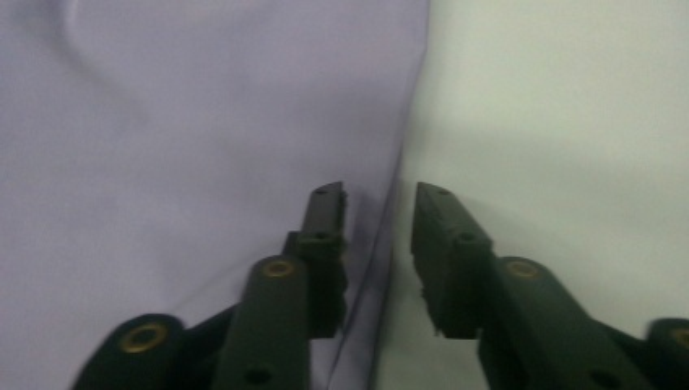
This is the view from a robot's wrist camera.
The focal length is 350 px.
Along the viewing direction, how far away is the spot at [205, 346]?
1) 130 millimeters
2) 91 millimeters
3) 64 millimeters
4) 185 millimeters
3) 64 millimeters
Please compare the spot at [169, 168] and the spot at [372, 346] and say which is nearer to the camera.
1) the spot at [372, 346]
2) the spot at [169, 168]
1) the spot at [372, 346]
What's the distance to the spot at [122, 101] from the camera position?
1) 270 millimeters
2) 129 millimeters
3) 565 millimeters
2) 129 millimeters
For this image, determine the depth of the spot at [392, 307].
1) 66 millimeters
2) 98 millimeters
2) 98 millimeters
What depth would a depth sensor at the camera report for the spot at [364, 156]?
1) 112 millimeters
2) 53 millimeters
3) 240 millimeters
1) 112 millimeters
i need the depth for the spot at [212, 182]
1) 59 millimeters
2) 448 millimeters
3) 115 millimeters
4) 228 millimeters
3) 115 millimeters
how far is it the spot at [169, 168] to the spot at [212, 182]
17 millimeters.
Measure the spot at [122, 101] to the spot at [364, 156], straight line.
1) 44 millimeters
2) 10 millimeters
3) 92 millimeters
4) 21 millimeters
3) 92 millimeters
